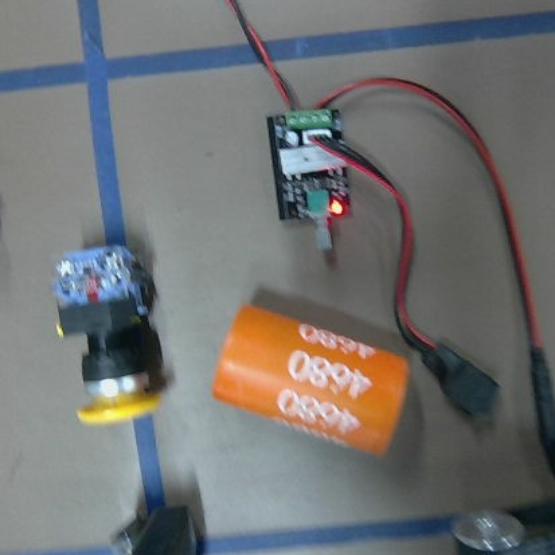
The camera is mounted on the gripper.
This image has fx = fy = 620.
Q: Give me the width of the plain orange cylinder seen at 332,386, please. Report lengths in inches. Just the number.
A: 1.8
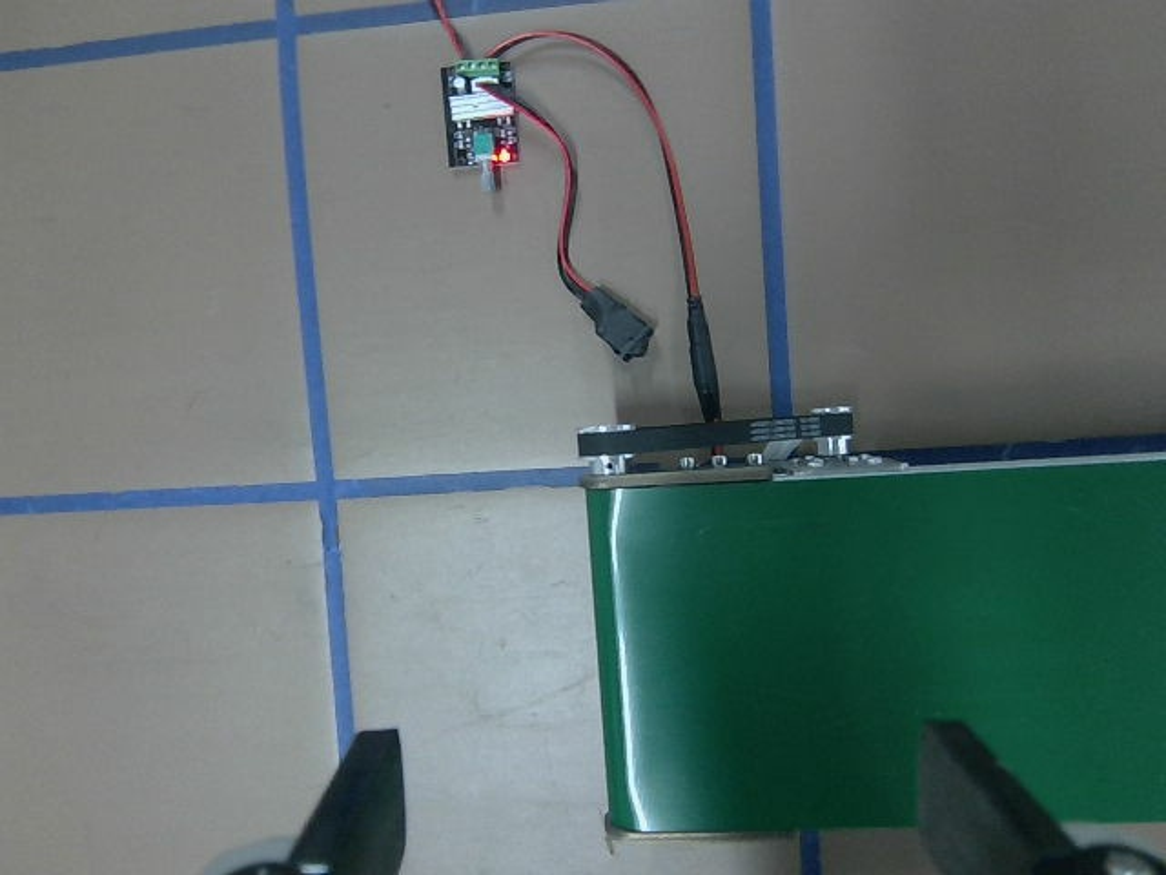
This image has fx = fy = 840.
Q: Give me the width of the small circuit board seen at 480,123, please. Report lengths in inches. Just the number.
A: 1.4
